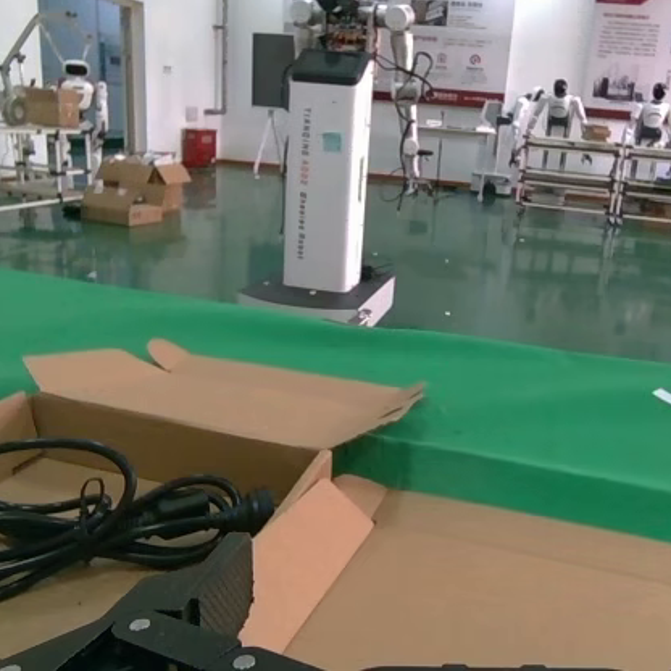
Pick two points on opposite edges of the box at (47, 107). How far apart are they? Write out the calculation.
Actual size ≈ 37.2 cm
Edges: (27, 106), (78, 109)
Size in the image = √((78 − 27)² + (109 − 106)²) = 51 px
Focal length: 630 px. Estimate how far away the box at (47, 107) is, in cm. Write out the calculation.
Depth = focal length × actual size / size in the image = 630 × 37.2 / 51 = 459.5 cm
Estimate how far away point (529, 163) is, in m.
6.15
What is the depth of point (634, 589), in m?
0.39
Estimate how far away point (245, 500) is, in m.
0.40
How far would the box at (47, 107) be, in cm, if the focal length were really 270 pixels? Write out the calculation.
Depth = focal length × actual size / size in the image = 270 × 37.2 / 51 = 196.9 cm
